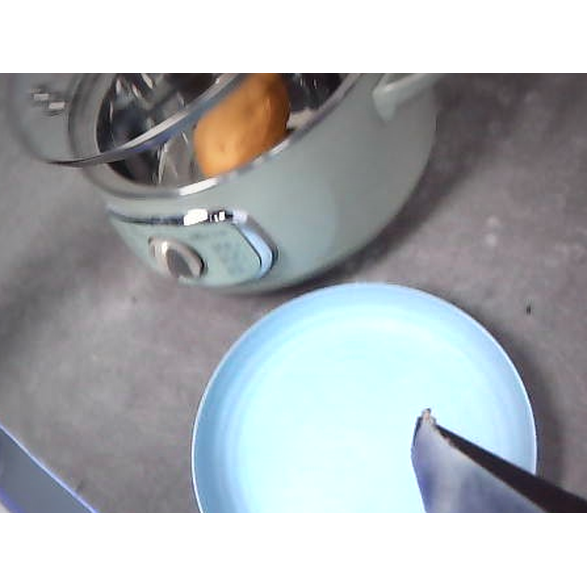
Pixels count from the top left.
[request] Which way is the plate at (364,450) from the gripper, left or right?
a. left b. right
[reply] b
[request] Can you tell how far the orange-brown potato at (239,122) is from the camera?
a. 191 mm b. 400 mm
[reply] b
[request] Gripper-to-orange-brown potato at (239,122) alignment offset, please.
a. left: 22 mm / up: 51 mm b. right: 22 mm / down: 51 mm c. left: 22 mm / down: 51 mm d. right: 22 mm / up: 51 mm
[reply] d
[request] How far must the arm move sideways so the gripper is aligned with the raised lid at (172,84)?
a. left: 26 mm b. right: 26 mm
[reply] a
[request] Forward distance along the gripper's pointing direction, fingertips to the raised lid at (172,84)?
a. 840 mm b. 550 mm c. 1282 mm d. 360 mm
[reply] d
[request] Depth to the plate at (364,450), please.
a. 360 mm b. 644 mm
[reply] a
